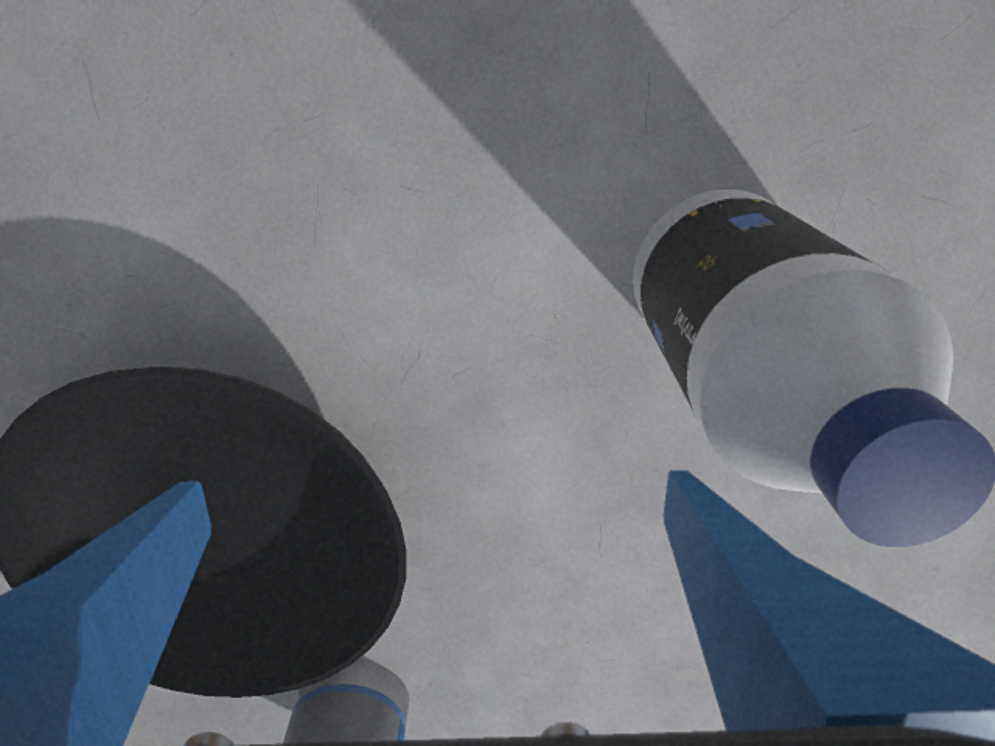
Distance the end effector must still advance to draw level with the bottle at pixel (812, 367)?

2 centimeters

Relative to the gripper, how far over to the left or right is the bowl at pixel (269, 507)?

left 8 centimeters

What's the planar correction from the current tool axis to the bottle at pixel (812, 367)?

right 8 centimeters; up 2 centimeters

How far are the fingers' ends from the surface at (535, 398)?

15 centimeters

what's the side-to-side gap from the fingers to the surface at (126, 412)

left 13 centimeters

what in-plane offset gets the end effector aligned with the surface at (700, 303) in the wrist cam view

right 7 centimeters; up 2 centimeters

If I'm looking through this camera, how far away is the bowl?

30 centimeters

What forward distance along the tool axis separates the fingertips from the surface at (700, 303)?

6 centimeters

